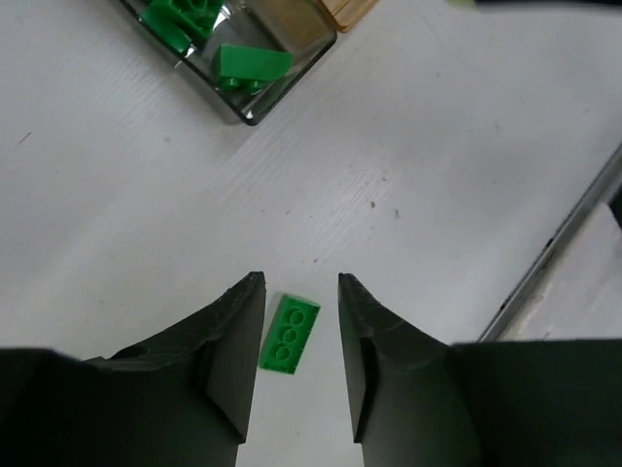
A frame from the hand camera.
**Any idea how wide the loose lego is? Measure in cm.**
3.5

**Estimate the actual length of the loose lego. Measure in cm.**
6.7

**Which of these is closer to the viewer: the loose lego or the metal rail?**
loose lego

